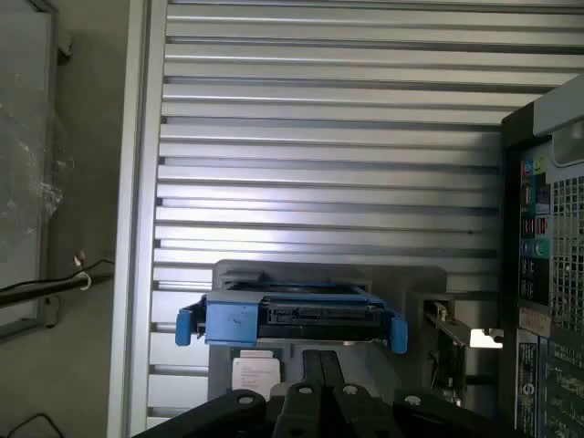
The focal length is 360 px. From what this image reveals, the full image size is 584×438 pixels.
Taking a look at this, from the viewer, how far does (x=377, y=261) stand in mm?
337

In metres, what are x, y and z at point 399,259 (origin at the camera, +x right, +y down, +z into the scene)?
(0.101, 0.034, 0.337)

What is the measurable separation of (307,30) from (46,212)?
1.068 metres

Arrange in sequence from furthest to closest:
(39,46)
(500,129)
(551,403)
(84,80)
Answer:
(84,80) > (39,46) > (500,129) > (551,403)

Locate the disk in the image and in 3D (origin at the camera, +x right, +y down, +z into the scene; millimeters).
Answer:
(292, 319), at (1, 49, 184)

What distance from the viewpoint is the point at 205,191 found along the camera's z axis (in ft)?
1.132

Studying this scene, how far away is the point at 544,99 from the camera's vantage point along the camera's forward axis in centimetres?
27.2

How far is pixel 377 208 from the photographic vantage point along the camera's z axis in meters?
0.339

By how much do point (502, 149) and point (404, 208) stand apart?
0.347 ft

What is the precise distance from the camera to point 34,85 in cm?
113.4

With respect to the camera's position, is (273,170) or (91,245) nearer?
(273,170)

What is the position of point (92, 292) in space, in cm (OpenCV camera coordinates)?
(-66.6, 23.2, 119.4)

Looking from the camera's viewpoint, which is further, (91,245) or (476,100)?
(91,245)

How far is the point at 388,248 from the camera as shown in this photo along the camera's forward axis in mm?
338

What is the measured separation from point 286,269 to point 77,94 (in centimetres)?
127.6

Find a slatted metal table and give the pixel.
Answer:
(328, 145)

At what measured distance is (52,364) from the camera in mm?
1185

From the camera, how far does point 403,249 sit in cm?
33.7

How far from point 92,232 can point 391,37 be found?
117.4 centimetres
